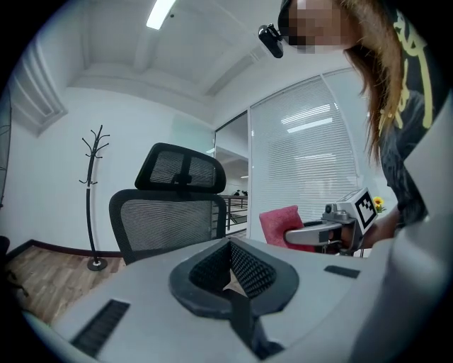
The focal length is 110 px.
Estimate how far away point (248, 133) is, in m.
1.408
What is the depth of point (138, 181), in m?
0.280
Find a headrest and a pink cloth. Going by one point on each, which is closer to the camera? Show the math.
Headrest: at (170, 166), depth ≈ 36.7 cm
Pink cloth: at (279, 221), depth ≈ 18.1 cm
Comparison: 18.1 < 36.7
Closer to the camera: pink cloth
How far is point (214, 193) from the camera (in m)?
0.509
